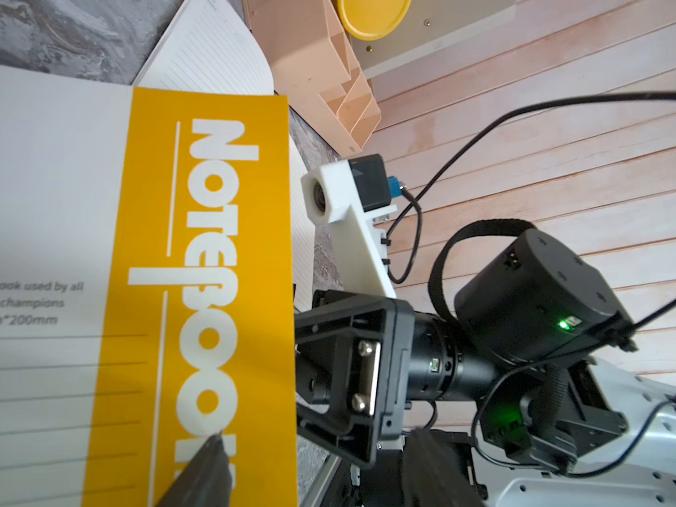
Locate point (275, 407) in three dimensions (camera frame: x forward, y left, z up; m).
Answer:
(0.113, 0.022, -0.051)

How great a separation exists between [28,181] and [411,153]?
65.7cm

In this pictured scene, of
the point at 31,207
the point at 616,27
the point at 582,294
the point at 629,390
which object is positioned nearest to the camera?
the point at 31,207

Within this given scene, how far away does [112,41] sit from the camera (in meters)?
0.192

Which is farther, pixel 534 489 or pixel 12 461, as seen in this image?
pixel 534 489

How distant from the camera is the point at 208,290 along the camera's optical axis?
4.66 inches

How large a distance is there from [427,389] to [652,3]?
2.457ft

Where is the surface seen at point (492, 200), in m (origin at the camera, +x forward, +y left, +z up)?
(0.647, -0.295, 0.094)

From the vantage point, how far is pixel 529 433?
8.19 inches

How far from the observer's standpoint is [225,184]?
0.131m

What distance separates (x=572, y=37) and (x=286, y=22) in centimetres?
54.6

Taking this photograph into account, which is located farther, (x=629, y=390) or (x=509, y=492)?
(x=509, y=492)

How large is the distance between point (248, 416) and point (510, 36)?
0.763 m

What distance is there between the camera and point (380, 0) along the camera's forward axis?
396 millimetres

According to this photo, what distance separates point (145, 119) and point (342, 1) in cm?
35.2

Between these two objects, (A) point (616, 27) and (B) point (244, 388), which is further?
(A) point (616, 27)

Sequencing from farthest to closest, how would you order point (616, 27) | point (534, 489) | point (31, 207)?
point (616, 27) → point (534, 489) → point (31, 207)

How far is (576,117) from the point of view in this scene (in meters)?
0.607

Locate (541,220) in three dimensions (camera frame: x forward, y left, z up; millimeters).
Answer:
(624, -372, 56)

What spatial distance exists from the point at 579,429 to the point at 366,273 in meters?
0.166

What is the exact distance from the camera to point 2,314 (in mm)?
100

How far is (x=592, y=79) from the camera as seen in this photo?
59.8cm

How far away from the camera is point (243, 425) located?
10.8cm
